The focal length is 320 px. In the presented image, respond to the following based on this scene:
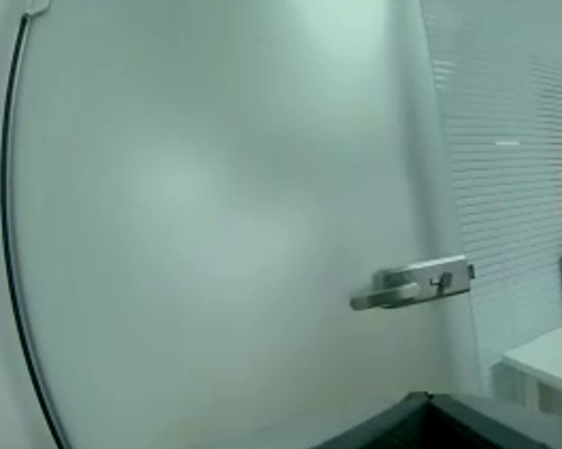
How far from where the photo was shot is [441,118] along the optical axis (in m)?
0.664

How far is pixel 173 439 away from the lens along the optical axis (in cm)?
60.1

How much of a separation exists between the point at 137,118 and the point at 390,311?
63.4 centimetres

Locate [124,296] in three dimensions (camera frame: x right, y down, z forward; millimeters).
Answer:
(-293, 126, 615)

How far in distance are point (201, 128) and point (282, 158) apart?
163mm

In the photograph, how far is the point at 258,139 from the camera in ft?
2.119

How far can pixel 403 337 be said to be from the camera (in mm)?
640

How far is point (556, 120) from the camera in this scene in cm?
68.7

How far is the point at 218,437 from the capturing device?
1.982 ft

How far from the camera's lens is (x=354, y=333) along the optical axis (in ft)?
2.077

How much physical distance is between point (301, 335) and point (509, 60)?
90.4 cm

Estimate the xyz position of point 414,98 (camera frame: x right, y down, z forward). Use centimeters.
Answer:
(28.4, -29.7, 67.0)

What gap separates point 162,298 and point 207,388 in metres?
0.185

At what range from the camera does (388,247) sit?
2.133 feet

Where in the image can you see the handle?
(411, 292)

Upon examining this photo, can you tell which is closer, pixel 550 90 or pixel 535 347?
pixel 535 347
